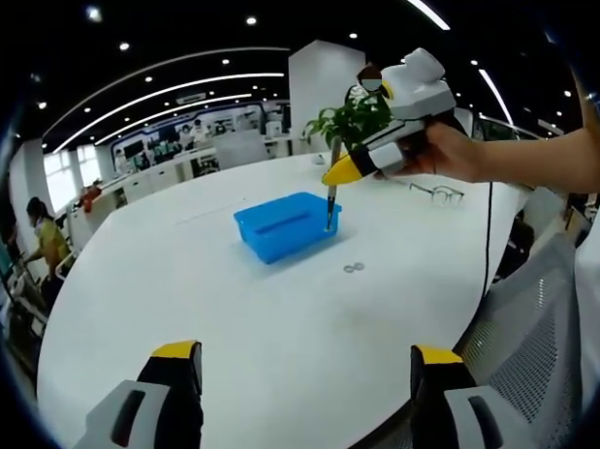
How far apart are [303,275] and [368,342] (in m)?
0.137

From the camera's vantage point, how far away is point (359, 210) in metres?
0.473

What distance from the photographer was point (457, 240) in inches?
13.21

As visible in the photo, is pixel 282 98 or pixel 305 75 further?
pixel 282 98

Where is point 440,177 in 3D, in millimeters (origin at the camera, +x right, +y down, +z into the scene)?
(651, -239, 776)

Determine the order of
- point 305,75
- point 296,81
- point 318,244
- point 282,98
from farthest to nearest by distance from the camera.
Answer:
point 282,98, point 296,81, point 305,75, point 318,244

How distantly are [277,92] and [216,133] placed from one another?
193.4cm

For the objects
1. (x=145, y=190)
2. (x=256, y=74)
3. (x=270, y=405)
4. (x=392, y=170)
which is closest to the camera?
(x=270, y=405)

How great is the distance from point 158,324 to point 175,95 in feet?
19.244

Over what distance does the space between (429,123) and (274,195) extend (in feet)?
1.567

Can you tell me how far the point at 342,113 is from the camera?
66.9cm

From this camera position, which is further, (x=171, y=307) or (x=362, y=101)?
(x=362, y=101)

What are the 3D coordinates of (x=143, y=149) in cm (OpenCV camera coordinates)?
(-397.3, -204.1, 383.7)

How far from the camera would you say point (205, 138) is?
4502 mm

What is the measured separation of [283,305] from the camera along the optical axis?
0.798ft

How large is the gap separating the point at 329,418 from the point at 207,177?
3.372 ft

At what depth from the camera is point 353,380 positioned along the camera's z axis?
148mm

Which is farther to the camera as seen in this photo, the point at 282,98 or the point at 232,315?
the point at 282,98

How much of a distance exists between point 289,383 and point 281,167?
2.892ft

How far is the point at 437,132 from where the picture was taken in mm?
160

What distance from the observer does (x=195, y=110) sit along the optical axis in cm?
417.5

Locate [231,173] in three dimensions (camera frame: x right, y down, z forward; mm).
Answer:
(-330, -249, 925)

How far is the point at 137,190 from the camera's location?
1.961 metres
